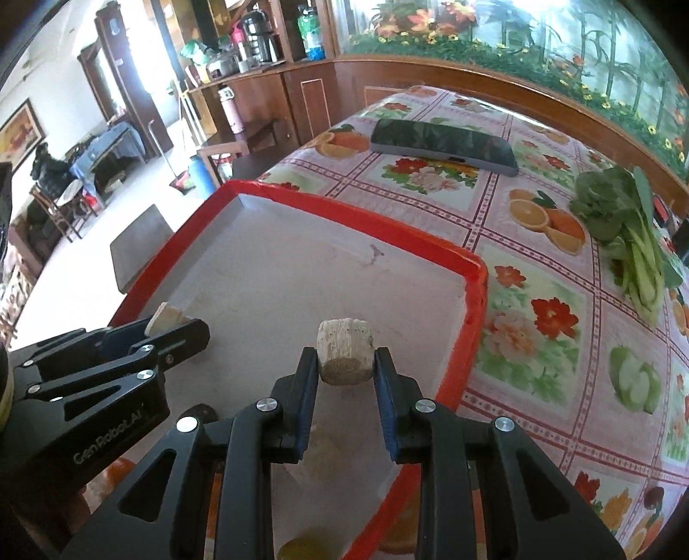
**The dark phone located at (443, 144) is how far from the camera?**
23.9 cm.

**How far away does the surface at (470, 188) sit from the point where this was shot?**
21.0 cm.

**How far does the camera sit from the surface at (451, 256)?**
14.2 cm.

**From where this photo was taken, how far away is the surface at (510, 437)?**
5.7 cm.

**Work out how far the surface at (422, 445) is from the camera's viewpoint.**
6.5 cm.

**Range to the surface at (185, 454)?**
5.1 cm.

**Estimate the distance from the camera to the surface at (346, 122).**
29.8 cm.

**Give the depth of the surface at (375, 114) relative to the camera.**
30.1 cm.

